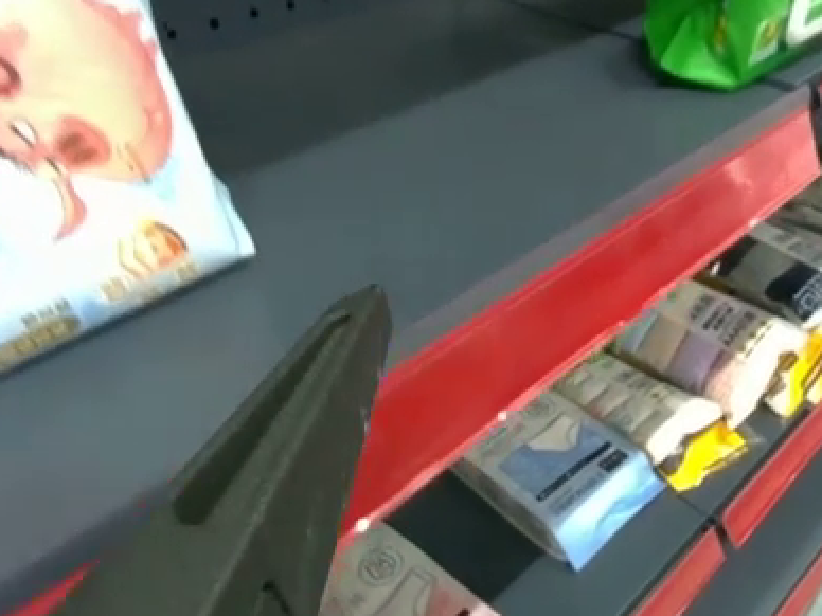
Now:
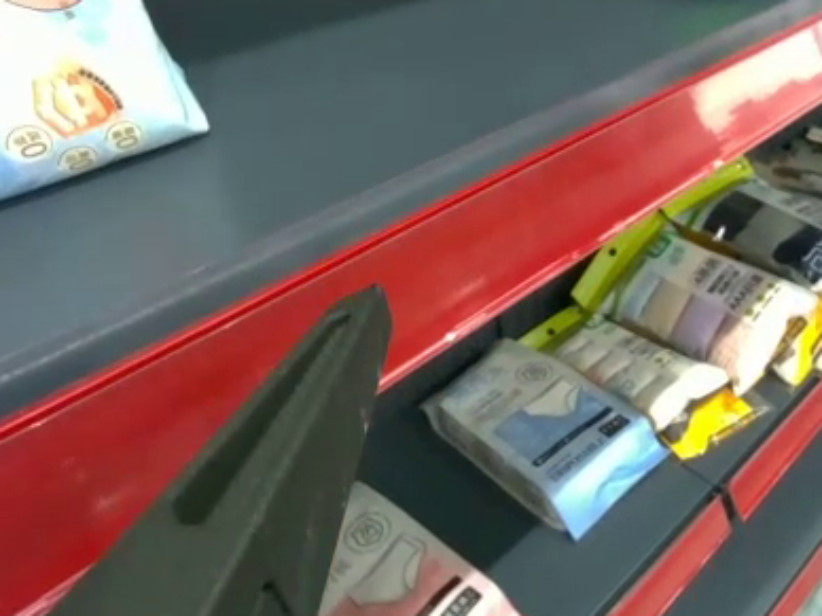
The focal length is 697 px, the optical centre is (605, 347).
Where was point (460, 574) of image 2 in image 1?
[468, 607]
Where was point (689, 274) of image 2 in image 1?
[685, 309]
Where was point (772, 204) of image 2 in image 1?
[765, 241]
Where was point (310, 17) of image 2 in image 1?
[335, 120]
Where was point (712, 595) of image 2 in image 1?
[709, 612]
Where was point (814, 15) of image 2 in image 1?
[793, 113]
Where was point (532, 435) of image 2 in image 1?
[536, 469]
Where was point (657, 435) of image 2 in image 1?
[654, 468]
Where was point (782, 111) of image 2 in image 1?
[769, 199]
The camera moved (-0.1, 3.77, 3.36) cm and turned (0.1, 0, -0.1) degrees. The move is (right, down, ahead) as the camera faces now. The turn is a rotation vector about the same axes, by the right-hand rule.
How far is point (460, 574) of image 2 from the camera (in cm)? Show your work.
Same point in image 1: (468, 607)
Lens distortion: small
Without the rotation = (468, 607) rotated by (-0.1, 0, 0.1) degrees = (467, 608)
Shift in y = 608 - 574 = 34 px
Pixels from centre = 608 - 347 = 261 px
Depth = (focal length * move down - pixels from centre * move ahead) / shift = (697 * 3.77 - 261 * 3.36) / 34 = (2627.69 - 876.96) / 34 = 1750.73 / 34 = 51.5 cm
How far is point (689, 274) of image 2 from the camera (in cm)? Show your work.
Same point in image 1: (685, 309)
Lens distortion: small
Without the rotation = (685, 309) rotated by (-0.1, 0, 0.1) degrees = (685, 310)
Shift in y = 310 - 274 = 36 px
Pixels from centre = 310 - 347 = -37 px
Depth = (focal length * move down - pixels from centre * move ahead) / shift = (697 * 3.77 - (-37) * 3.36) / 36 = (2627.69 - (-124.32)) / 36 = 2752.01 / 36 = 76.4 cm
